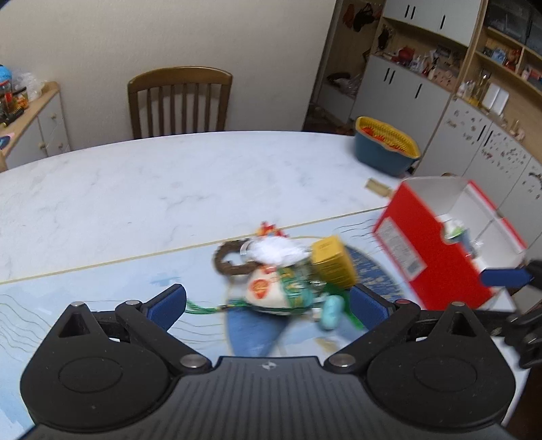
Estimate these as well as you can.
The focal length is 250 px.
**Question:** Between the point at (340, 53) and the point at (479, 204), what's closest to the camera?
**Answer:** The point at (479, 204)

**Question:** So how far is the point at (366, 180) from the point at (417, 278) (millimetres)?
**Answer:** 267 mm

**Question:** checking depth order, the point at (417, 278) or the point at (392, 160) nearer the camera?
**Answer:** The point at (417, 278)

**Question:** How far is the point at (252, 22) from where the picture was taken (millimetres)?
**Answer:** 884 mm

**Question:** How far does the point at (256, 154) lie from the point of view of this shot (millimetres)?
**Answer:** 505 mm

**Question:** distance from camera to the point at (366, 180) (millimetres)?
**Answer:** 520 mm

